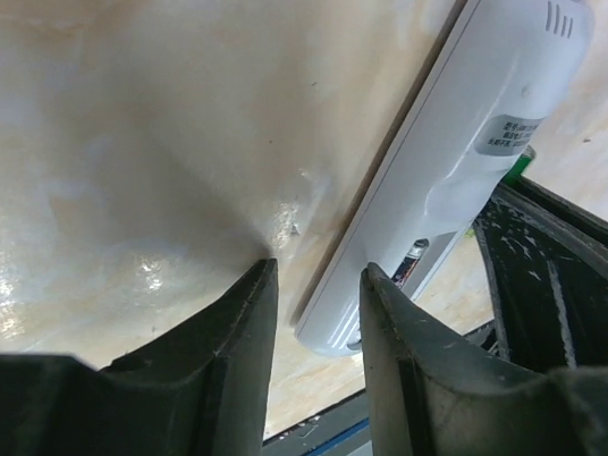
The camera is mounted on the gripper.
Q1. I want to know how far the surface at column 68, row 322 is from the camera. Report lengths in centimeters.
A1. Approx. 12.0 centimeters

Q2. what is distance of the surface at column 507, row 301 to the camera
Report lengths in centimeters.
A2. Approx. 17.6 centimeters

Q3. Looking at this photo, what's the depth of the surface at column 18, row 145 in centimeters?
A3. Approx. 8.2 centimeters

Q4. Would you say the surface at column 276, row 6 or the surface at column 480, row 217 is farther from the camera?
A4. The surface at column 480, row 217

